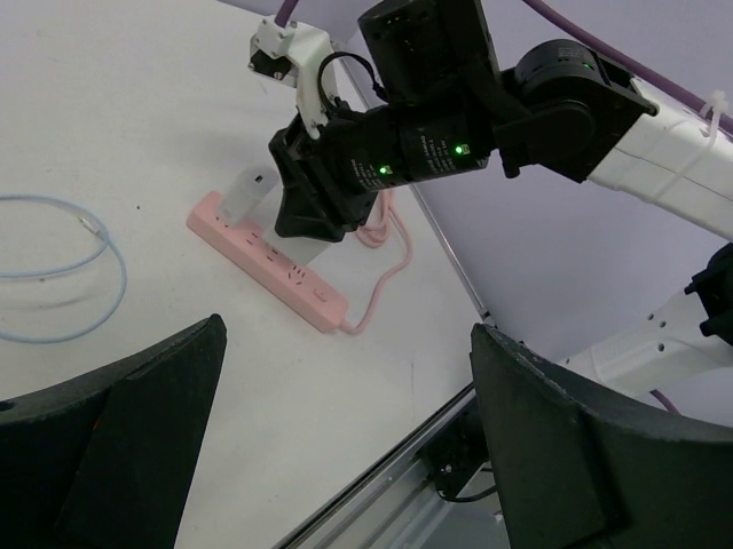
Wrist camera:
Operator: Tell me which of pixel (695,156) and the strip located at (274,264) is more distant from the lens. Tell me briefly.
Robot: The strip located at (274,264), by depth.
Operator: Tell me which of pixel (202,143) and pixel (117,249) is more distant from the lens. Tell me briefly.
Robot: Pixel (202,143), by depth.
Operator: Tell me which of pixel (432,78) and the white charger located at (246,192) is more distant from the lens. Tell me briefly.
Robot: The white charger located at (246,192), by depth.
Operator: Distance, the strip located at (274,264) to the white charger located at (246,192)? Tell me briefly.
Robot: It's about 8.8 centimeters.
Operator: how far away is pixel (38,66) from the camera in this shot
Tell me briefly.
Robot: Roughly 43.7 centimeters from the viewpoint.
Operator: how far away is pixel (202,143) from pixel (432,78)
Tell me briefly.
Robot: About 35.6 centimeters, straight-line.
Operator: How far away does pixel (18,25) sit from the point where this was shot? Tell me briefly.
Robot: Around 44.3 centimeters.
